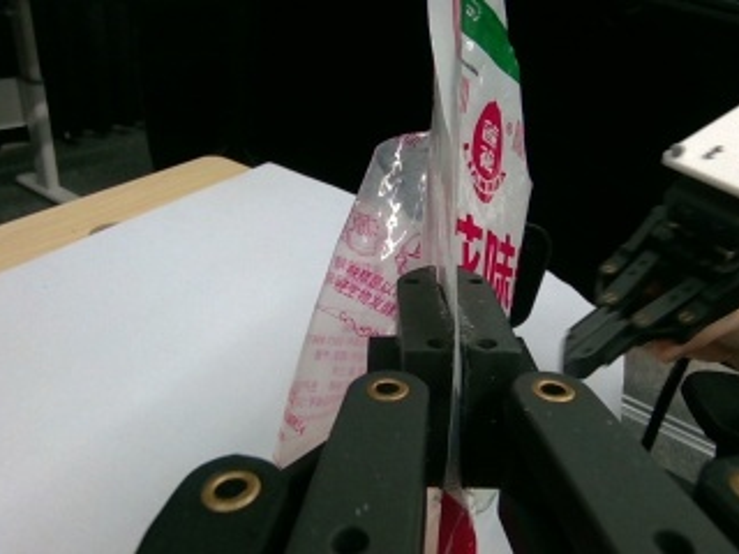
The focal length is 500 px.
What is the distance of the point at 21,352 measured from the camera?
36.7cm

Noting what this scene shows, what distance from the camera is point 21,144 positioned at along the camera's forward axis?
7.004 ft

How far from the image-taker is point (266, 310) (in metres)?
0.453

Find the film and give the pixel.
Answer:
[483, 174]

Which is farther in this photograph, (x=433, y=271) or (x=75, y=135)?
(x=75, y=135)

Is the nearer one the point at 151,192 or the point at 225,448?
the point at 225,448

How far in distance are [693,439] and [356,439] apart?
5.322 ft

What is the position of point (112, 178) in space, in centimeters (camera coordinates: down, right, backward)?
(-39.5, -103.5, -206.7)

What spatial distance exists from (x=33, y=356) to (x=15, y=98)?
5.778 feet

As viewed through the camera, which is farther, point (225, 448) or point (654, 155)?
point (654, 155)

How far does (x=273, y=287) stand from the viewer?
0.482 metres

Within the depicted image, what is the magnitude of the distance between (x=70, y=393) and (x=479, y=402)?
1.142ft

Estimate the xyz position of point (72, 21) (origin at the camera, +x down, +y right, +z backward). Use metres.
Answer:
(-1.022, -1.185, -2.056)

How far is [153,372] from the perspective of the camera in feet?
1.220

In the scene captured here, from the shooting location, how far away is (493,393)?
0.080m

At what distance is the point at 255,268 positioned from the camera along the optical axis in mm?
500

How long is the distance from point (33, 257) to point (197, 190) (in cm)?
21.5

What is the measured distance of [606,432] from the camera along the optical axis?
6.1 centimetres
